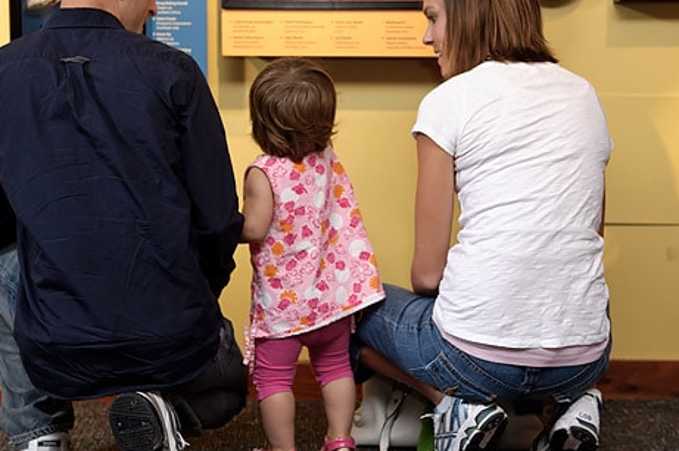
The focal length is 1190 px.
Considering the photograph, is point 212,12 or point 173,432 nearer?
point 173,432

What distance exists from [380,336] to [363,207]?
0.54 m

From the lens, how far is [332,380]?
253 cm

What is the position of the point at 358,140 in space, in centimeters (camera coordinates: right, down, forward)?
(5, -21, 296)

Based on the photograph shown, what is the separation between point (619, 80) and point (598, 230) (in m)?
0.62

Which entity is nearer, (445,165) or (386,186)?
(445,165)

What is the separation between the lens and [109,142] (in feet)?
6.89

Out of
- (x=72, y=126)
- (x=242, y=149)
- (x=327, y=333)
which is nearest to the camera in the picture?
(x=72, y=126)

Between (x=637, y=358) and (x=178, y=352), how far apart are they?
136 cm

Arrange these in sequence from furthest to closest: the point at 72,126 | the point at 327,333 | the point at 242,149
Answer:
1. the point at 242,149
2. the point at 327,333
3. the point at 72,126

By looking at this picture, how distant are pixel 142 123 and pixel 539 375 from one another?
0.91 metres

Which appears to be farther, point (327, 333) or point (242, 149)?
point (242, 149)

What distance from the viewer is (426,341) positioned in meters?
2.40

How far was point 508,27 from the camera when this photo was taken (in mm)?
2374

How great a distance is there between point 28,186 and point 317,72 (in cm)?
63

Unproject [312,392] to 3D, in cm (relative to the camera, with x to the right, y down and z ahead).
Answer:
(-7, 42, 302)

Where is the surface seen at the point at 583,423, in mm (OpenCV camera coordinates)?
(485, 393, 2396)

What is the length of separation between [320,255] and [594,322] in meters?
0.57

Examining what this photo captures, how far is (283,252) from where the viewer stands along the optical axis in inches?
96.4

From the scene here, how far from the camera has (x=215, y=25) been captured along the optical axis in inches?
114

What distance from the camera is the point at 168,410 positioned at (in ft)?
7.28

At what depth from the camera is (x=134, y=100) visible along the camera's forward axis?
213cm

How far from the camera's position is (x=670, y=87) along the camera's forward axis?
296cm
